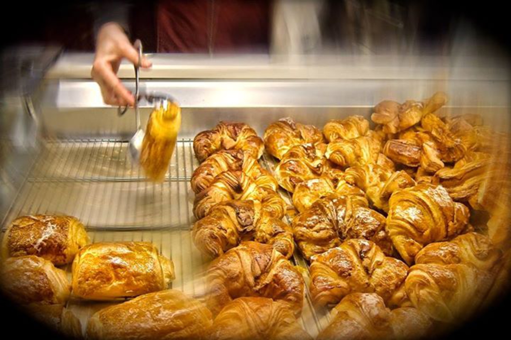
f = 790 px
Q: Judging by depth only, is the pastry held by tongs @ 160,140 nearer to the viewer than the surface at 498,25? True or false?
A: False
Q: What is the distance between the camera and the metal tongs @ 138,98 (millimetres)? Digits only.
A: 1037
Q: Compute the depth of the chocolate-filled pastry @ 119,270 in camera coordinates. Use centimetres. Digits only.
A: 106.2
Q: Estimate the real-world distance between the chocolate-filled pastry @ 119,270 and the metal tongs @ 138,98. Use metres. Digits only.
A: 0.231
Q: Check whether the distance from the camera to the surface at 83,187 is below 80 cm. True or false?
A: False
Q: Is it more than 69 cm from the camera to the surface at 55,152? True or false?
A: True
